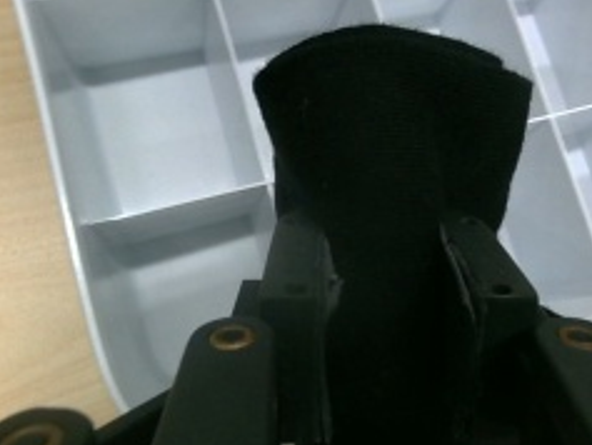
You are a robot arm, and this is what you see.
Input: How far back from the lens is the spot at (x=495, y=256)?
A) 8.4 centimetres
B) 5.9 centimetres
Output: A
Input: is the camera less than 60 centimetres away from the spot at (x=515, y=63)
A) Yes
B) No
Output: A
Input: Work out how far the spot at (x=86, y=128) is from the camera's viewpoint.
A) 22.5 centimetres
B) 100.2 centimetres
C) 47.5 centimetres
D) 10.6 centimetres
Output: A
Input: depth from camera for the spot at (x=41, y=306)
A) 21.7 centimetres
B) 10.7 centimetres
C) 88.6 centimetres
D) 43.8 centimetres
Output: A
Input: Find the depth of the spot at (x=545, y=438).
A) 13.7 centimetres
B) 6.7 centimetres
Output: B
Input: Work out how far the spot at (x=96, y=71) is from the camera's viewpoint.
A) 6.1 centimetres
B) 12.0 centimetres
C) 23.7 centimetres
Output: C
